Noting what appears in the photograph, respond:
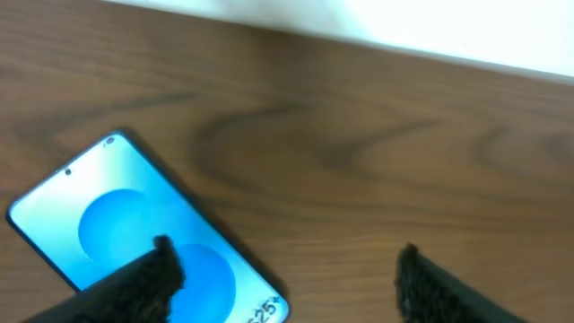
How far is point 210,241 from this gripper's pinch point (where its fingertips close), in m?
0.096

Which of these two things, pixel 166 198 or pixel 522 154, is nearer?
pixel 166 198

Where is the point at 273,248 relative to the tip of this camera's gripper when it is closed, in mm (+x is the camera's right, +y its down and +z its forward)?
(-10, 25, 103)

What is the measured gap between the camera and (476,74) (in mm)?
286

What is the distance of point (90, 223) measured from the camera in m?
0.164

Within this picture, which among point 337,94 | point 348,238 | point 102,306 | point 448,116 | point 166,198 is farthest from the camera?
point 448,116

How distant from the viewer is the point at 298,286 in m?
0.196

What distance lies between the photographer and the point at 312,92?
23.4 cm

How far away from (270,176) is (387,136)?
0.106 meters

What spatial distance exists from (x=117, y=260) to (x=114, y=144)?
69mm

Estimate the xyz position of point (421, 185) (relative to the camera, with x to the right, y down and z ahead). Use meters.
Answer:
(0.109, 0.019, 0.240)

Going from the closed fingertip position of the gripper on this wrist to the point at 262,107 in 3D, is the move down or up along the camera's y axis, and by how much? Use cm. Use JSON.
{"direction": "up", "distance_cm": 7.5}

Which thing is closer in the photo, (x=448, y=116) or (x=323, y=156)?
(x=323, y=156)

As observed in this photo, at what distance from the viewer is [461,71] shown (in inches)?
11.06

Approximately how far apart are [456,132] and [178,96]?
23.8 centimetres

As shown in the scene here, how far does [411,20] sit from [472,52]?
3.23 inches

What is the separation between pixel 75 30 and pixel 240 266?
7.62 inches

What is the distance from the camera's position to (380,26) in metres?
0.231

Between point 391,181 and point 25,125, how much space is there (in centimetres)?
25.3

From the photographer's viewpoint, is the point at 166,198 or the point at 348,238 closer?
the point at 166,198

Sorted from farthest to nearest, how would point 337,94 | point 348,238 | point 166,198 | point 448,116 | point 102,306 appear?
point 448,116 > point 337,94 > point 348,238 > point 166,198 > point 102,306

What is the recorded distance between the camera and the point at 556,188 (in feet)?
0.917

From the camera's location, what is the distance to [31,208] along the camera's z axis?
0.158 m

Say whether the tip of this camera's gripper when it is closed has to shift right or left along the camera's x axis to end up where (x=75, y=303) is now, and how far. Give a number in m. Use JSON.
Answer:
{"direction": "left", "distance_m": 0.043}

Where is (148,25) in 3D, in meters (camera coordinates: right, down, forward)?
(-0.103, -0.099, 0.211)

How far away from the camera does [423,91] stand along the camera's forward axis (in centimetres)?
26.3

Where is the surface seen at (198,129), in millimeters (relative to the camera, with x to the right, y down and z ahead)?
(-63, -22, 203)
